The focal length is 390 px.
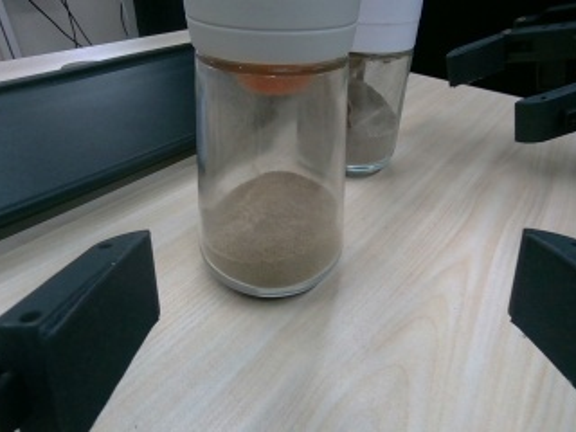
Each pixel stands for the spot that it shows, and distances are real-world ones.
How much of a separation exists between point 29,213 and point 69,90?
20.4 cm

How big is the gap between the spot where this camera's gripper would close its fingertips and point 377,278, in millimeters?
91

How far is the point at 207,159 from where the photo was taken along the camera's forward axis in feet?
0.534

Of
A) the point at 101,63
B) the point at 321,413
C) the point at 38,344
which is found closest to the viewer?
the point at 38,344

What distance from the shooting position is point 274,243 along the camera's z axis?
0.556 feet

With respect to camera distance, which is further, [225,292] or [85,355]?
[225,292]

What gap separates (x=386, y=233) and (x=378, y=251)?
0.060 ft

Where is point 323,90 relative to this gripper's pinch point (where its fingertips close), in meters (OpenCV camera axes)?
(-0.001, -0.054, 0.030)

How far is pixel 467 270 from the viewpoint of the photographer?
0.202 m

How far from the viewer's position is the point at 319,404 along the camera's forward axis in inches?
5.57

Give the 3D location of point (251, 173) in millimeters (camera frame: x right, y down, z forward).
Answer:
(-14, -17, 155)

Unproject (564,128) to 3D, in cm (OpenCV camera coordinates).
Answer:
(19.0, -6.0, 25.9)

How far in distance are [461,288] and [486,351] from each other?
1.42 inches

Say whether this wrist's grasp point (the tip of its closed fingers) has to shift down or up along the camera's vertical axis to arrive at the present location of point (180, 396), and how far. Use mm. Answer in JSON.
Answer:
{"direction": "down", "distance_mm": 58}

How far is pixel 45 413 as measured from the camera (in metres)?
0.062

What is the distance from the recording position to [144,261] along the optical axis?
89 mm

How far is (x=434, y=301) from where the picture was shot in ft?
0.600

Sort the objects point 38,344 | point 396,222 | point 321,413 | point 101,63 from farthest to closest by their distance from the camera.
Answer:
point 101,63 > point 396,222 > point 321,413 > point 38,344

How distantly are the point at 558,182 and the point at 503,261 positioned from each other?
0.122 m

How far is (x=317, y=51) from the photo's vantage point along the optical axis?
0.132 m

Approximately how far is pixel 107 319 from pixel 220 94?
0.094 metres

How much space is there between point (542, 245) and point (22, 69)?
0.526m

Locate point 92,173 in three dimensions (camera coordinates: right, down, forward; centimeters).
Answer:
(-12.4, -2.7, 25.3)

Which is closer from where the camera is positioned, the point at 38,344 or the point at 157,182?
the point at 38,344

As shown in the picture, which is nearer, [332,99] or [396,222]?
[332,99]

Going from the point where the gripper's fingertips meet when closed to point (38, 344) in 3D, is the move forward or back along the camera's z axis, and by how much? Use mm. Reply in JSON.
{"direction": "back", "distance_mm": 54}

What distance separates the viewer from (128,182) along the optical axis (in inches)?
10.41
